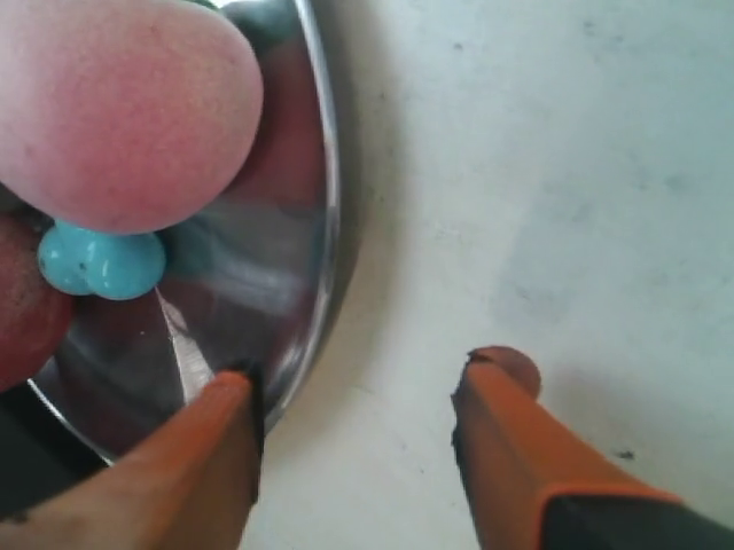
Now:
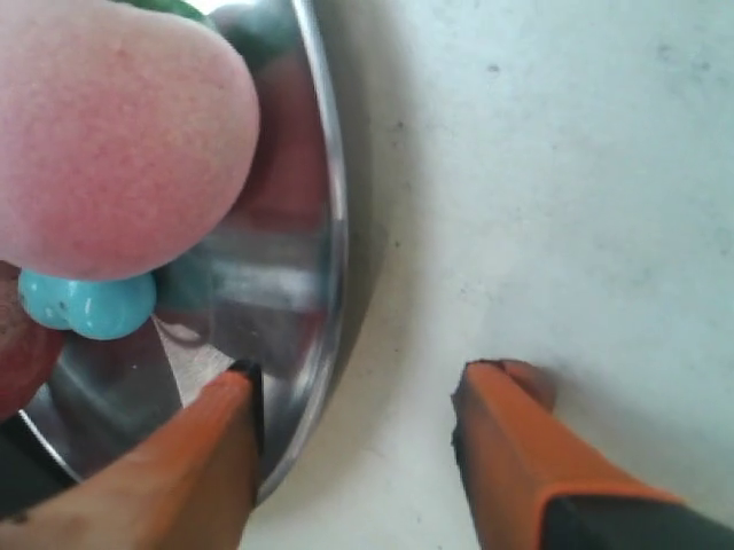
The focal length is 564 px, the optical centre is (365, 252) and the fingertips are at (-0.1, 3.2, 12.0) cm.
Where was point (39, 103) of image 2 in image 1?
[87, 67]
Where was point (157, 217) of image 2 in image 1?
[180, 169]
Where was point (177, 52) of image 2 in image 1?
[197, 30]
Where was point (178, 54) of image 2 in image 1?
[198, 32]
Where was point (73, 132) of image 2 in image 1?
[113, 91]
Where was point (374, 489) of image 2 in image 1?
[364, 424]
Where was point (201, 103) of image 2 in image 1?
[216, 74]
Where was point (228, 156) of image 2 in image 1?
[238, 121]
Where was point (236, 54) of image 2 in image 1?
[244, 38]
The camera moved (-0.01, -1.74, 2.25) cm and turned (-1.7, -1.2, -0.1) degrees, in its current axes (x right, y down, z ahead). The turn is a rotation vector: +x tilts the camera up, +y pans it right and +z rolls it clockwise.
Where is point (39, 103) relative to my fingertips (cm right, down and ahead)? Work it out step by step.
Same point in image 1: (87, 67)
Lens distortion: small
With the camera's turn undone = (87, 67) rotated by (1.7, 1.2, 0.1) degrees = (99, 50)
Shift in x = 99 - 39 = 60 px
Pixels from centre = 99 - 365 = -266 px
Depth = (focal length × move right - pixels from centre × move ahead) / shift = (564 × (-0.01) - (-266) × 2.25) / 60 = (-5.64 - (-598.5)) / 60 = 592.86 / 60 = 9.9 cm
Right of the camera = (x - centre x) × depth / focal length = (39 - 365) × 9.9 / 564 = -5.7 cm
Down from the camera = (y - centre y) × depth / focal length = (103 - 252) × 9.9 / 564 = -2.6 cm
Offset = (right, down, depth) - fingertips = (-5.7, -2.6, 9.9) - (-0.1, 3.2, 12.0) = (-5.6, -5.8, -2.1) cm
Between the fingers? no
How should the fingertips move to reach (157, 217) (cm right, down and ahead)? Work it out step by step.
Same point in image 1: (180, 169)
Lens distortion: small
With the camera's turn undone = (180, 169) rotated by (1.7, 1.2, 0.1) degrees = (192, 152)
Shift in y = 152 - 217 = -65 px
Pixels from centre = 152 - 252 = -100 px
Depth = (focal length × move down - pixels from centre × move ahead) / shift = (564 × (-1.74) - (-100) × 2.25) / (-65) = (-981.36 - (-225)) / (-65) = -756.36 / (-65) = 11.6 cm
Right of the camera = (x - centre x) × depth / focal length = (157 - 365) × 11.6 / 564 = -4.3 cm
Down from the camera = (y - centre y) × depth / focal length = (217 - 252) × 11.6 / 564 = -0.7 cm
Offset = (right, down, depth) - fingertips = (-4.3, -0.7, 11.6) - (-0.1, 3.2, 12.0) = (-4.2, -3.9, -0.4) cm
Between the fingers? no
